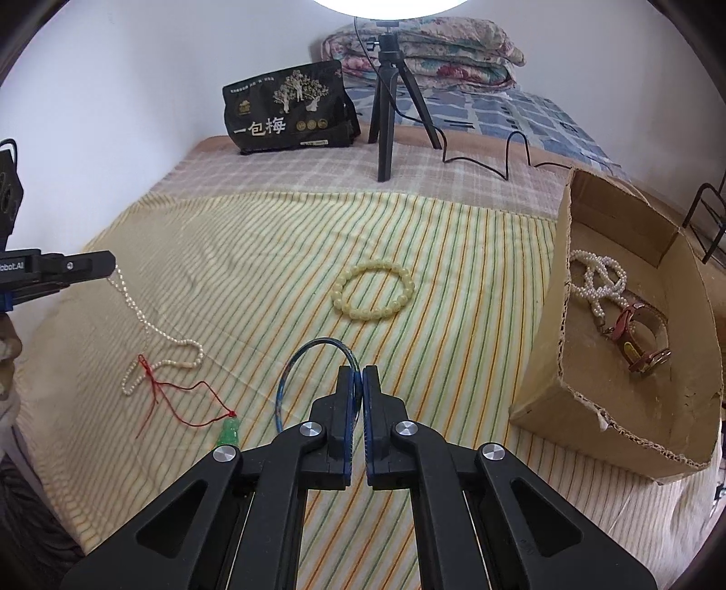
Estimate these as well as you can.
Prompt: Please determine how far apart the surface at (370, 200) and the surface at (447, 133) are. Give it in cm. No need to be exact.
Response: Around 26 centimeters.

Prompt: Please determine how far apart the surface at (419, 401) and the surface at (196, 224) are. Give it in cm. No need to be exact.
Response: Around 33 centimeters.

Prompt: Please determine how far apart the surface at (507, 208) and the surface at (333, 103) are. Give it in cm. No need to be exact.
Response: Around 29 centimeters.

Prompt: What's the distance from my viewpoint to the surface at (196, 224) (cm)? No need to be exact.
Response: I'd say 31 centimeters.

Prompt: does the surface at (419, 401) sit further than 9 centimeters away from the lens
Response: yes

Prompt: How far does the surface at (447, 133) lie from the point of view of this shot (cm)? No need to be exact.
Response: Its depth is about 40 centimeters.

